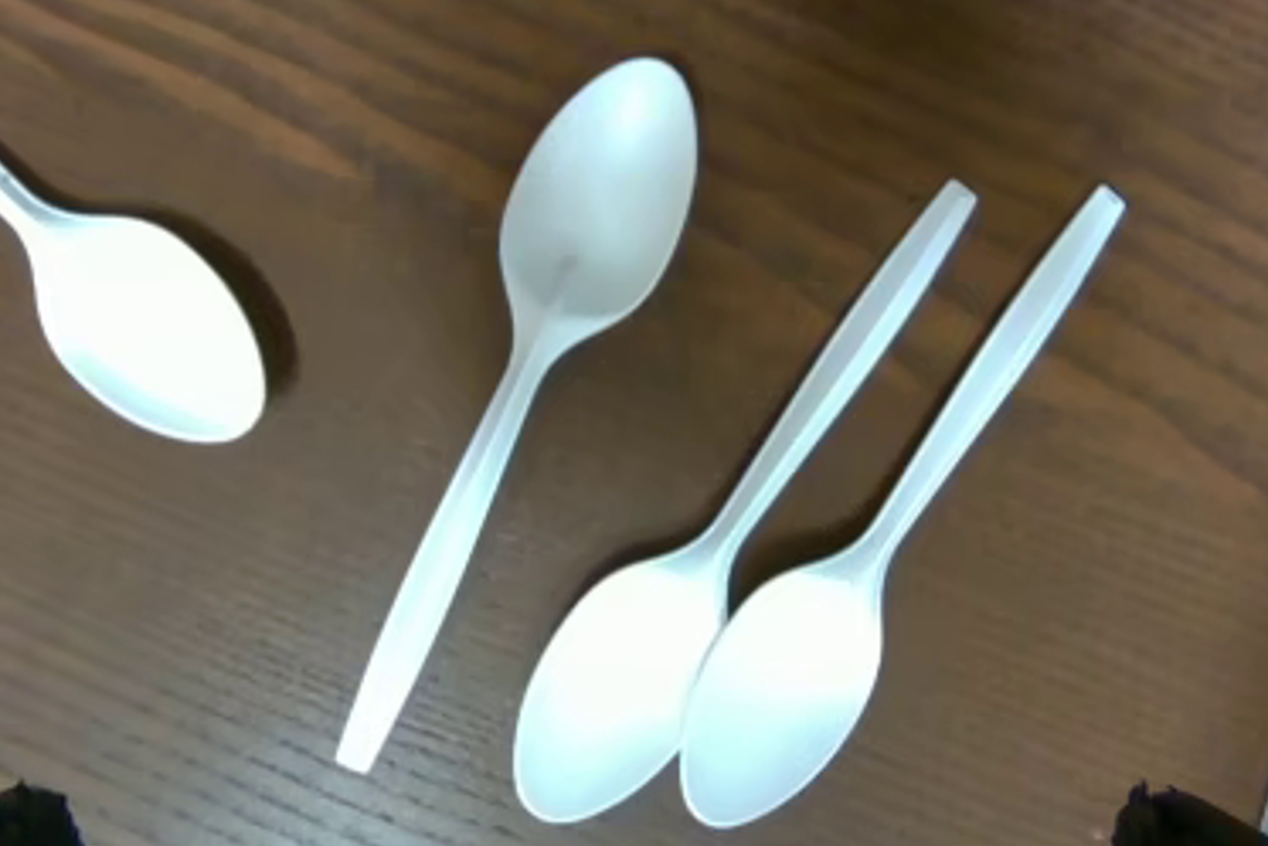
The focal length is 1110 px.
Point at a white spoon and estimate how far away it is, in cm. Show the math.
Pixel: (793, 660)
Endpoints: (702, 820), (1028, 279)
Size in the image = √((1028 - 702)² + (820 - 279)²) = 632 px
Actual size ≈ 14.1 cm
Depth = focal length · actual size / size in the image = 1110 · 14.1 / 632 = 24.8 cm
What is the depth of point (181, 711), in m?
0.247
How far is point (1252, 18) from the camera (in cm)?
25.3
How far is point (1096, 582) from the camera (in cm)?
25.1
